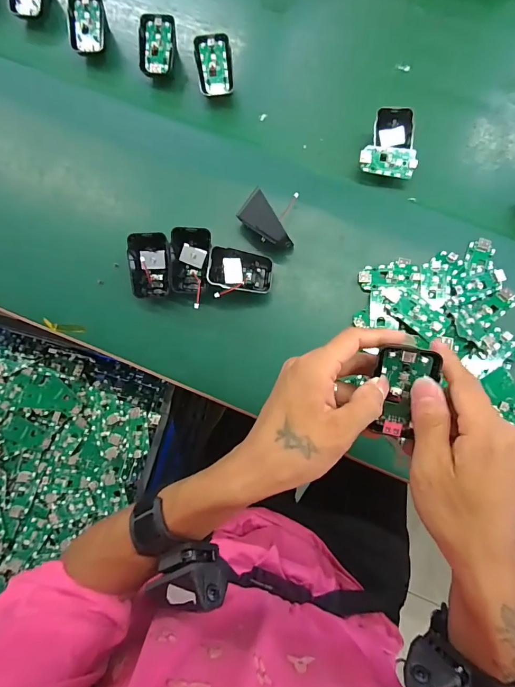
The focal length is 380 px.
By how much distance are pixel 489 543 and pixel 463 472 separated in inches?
1.68

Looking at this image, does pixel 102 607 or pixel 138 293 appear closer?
pixel 102 607

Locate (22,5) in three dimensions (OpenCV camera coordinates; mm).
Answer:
(-309, -450, 508)

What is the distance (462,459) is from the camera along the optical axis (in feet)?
0.742

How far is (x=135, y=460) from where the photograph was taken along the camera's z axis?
0.507 metres

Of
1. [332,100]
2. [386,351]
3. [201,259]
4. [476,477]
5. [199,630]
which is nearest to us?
[476,477]

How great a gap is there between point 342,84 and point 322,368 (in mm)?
431

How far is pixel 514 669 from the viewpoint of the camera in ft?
0.760

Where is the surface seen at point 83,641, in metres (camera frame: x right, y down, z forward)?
(-0.118, 0.204, 0.268)

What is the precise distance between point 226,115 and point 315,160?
13.5 centimetres

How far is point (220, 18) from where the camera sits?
508 mm

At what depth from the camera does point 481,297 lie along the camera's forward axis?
40.3 centimetres

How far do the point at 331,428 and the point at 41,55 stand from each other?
25.63 inches

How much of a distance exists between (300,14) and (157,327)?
0.467m

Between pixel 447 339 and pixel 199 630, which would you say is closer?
pixel 199 630

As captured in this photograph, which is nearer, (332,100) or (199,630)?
(199,630)

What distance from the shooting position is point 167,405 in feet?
1.545

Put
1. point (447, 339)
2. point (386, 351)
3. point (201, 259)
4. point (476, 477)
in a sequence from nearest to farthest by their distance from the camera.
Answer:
point (476, 477)
point (386, 351)
point (447, 339)
point (201, 259)

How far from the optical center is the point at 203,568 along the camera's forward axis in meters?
0.272

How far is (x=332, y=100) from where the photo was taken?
0.476 metres

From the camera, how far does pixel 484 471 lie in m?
0.218

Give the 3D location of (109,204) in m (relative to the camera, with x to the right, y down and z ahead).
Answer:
(-0.176, -0.168, 0.459)

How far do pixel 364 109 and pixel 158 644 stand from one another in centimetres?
59.1
